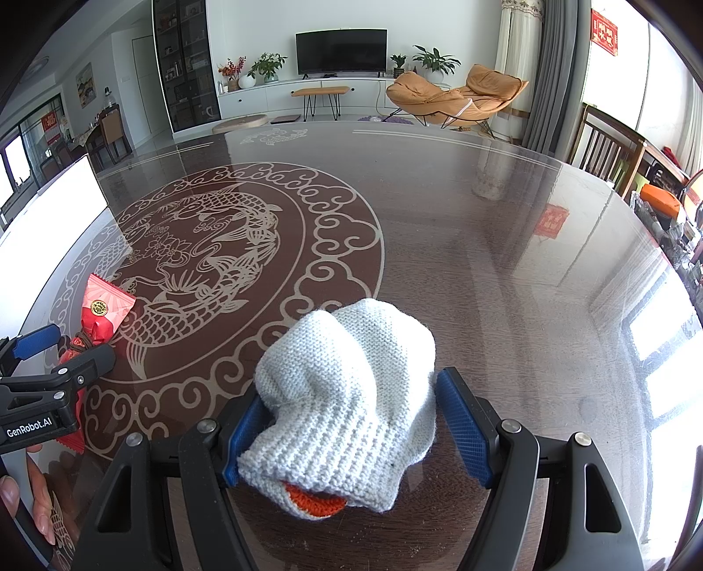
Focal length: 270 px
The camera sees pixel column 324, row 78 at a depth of 1876 millimeters.
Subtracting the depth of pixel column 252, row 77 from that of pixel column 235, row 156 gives -1603 millimeters.
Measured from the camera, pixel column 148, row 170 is 342 millimeters away.
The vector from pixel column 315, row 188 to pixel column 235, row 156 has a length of 179 millimeters.
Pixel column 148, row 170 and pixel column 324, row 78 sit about 2379 millimeters from each other.
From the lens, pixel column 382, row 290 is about 158 millimeters away.
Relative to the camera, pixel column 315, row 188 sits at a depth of 238 millimeters.
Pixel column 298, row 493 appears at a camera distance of 61 millimeters.
